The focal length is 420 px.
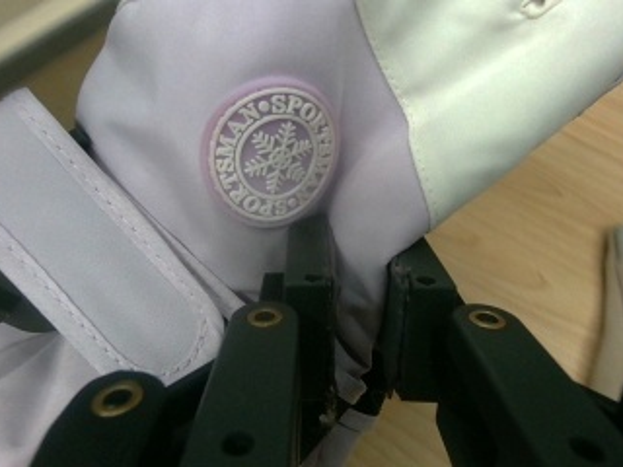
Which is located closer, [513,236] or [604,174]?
[513,236]

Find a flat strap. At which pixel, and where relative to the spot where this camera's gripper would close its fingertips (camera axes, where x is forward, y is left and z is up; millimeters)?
[80, 228], offset (-30, 53, 7)

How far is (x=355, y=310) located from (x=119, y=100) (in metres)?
0.067

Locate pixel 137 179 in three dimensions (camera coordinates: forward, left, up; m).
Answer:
(0.087, 0.036, 0.011)

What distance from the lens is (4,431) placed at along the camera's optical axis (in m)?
0.105

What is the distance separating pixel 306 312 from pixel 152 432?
3.2 centimetres

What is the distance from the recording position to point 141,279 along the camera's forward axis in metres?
0.084

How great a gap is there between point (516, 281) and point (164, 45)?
0.220 meters

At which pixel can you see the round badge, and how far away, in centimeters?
(271, 152), 8.4 centimeters

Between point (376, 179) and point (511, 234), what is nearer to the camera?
point (376, 179)

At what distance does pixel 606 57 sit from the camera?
0.082m

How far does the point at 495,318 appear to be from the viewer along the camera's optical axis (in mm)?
72

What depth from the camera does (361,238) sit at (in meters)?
0.090

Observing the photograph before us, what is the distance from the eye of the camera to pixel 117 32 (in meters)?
0.083

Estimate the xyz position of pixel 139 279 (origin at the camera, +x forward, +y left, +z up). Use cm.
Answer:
(8.4, 3.4, -0.9)

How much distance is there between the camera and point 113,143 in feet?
0.284

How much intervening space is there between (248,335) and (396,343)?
0.033 m

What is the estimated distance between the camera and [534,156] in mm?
278

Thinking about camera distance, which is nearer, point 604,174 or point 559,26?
point 559,26
